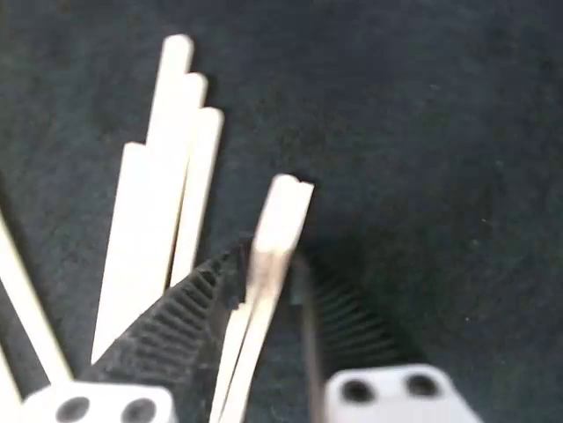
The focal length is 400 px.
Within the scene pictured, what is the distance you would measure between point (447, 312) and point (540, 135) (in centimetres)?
6.1

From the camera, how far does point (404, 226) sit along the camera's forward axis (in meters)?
0.124

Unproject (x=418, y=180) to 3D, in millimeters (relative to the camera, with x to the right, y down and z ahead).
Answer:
(43, -8, 121)

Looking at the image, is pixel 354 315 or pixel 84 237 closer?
pixel 354 315

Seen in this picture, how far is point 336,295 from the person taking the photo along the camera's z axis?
0.106 m

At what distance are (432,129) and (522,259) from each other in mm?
53

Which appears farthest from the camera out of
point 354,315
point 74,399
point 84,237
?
point 84,237

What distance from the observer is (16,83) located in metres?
0.110

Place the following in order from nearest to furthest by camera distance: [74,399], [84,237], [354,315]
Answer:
1. [74,399]
2. [354,315]
3. [84,237]

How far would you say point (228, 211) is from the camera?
12.0cm

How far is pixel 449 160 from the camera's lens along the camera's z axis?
12.0 centimetres

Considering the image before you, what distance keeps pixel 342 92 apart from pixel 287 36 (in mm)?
22

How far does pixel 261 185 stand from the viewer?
119 mm

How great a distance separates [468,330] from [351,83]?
0.090 meters

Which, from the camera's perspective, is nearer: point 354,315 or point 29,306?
point 354,315

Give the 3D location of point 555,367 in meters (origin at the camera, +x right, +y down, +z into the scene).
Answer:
(0.097, 0.056, 0.138)

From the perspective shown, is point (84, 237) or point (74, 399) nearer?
point (74, 399)

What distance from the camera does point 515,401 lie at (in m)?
0.141

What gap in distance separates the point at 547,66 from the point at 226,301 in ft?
0.370

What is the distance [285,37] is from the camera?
0.110 m

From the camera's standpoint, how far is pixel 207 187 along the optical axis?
0.116 metres

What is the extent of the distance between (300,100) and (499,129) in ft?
0.195

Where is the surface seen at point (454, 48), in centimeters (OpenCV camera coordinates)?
(5.0, -4.4, 11.2)
